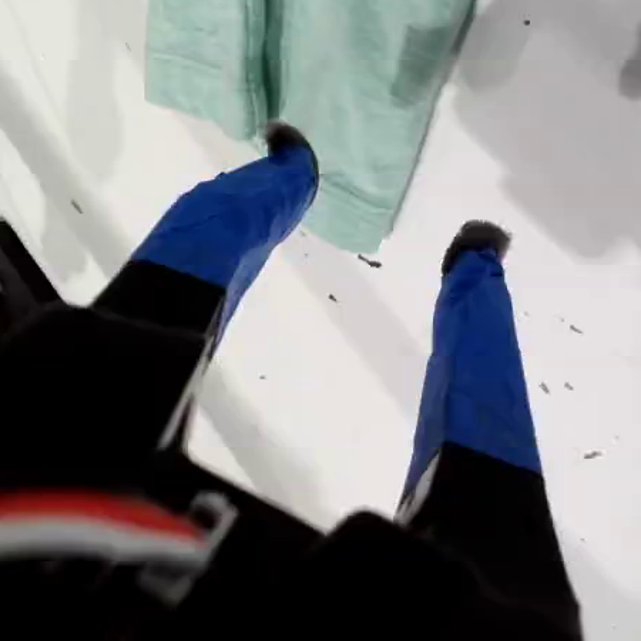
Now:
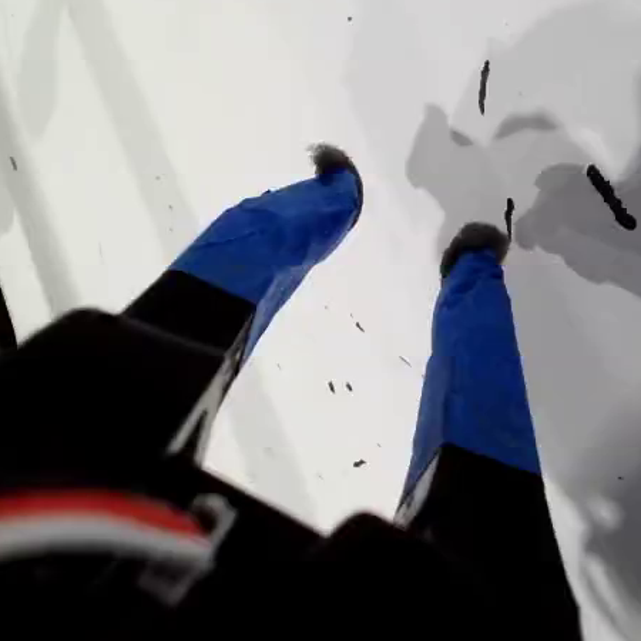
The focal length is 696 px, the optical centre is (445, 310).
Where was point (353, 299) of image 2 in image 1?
[585, 311]
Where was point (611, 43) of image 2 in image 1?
out of view
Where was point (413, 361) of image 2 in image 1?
out of view
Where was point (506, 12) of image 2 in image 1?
out of view
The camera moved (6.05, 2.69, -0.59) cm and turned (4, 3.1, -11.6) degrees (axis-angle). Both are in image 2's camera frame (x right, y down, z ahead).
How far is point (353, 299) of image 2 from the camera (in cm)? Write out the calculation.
Match in image 1: (585, 311)
Lens distortion: small
Corrected for the turn = (585, 311) rotated by (-4, -3.1, 11.6) degrees = (539, 383)
Disparity in x = 539 - 353 = 186 px
Pixels from centre = 539 - 445 = 94 px
Depth = (focal length × move right - pixels from centre × move ahead) / disparity = (696 × 6.05 - 94 × (-0.59)) / 186 = (4210.8 - (-55.46)) / 186 = 4266.26 / 186 = 22.9 cm
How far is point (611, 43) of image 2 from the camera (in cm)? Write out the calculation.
Match in image 1: out of view, so can't triangulate
Depth by eye ≈ 14.8 cm
